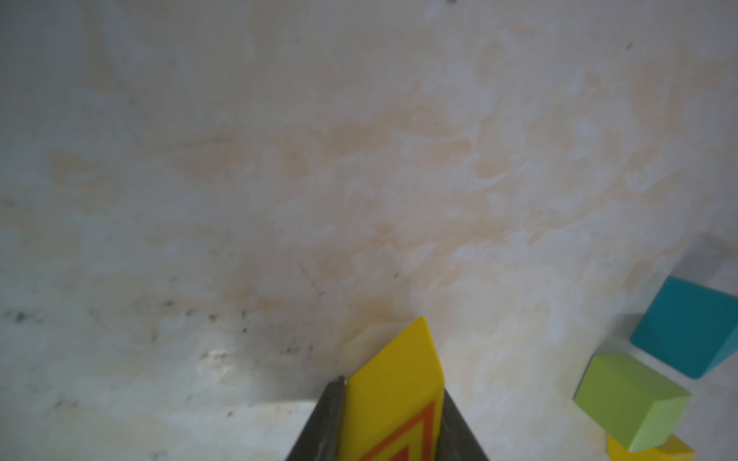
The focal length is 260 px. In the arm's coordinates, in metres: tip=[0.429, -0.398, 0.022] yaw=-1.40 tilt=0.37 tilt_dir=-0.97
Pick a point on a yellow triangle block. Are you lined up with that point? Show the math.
Yellow triangle block: at (393, 402)
Spot straight below the gripper: (376, 387)
Gap right in the picture ≈ -0.003 m
Gap up in the picture ≈ 0.018 m (measured in the arm's xy plane; from this camera angle, the point appears below the landing spot)
Picture right, in the arm's axes = (cos(yaw), sin(yaw)) = (cos(-1.40), sin(-1.40)) = (0.170, -0.985)
Picture up, in the arm's axes = (-sin(yaw), cos(yaw)) = (0.985, 0.170)
Move = gap right × picture right + gap up × picture up = -0.003 × (0.170, -0.985) + 0.018 × (0.985, 0.170) = (0.017, 0.006) m
New position = tip + move = (0.429, -0.398) + (0.017, 0.006) = (0.446, -0.392) m
Length of the move = √(0.017² + 0.006²) = 0.018 m
Lined up (within 0.02 m)? 0.018 < 0.02, so yes
